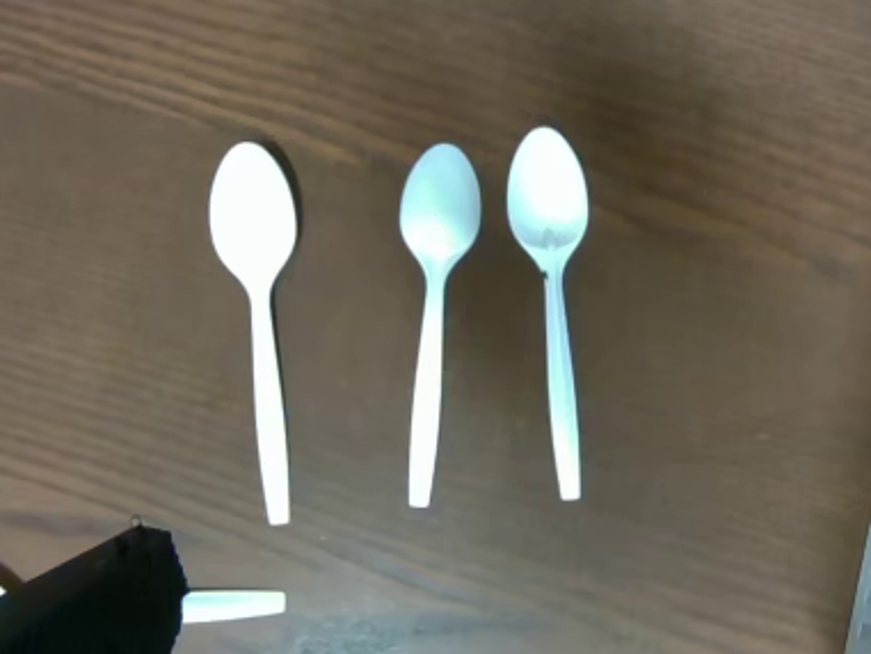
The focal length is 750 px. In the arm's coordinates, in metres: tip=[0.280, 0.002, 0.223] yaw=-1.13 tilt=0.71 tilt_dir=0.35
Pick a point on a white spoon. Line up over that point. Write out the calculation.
White spoon: at (440, 193)
Where the gripper would land: (475, 517)
Gap right in the image ~ -0.019 m
Gap up in the image ~ 0.146 m
Image right, in the arm's axes = (cos(yaw), sin(yaw)) = (cos(-1.13), sin(-1.13)) = (0.427, -0.904)
Image up, in the arm's axes = (-sin(yaw), cos(yaw)) = (0.904, 0.427)
Move = gap right * image right + gap up * image up = -0.019 * (0.427, -0.904) + 0.146 * (0.904, 0.427) = (0.124, 0.080) m
New position = tip + move = (0.280, 0.002) + (0.124, 0.080) = (0.404, 0.082) m
Distance to move = sqrt(0.124**2 + 0.080**2) = 0.148 m
Lined up before moving (within 0.02 m)? 0.148 >= 0.02, so no
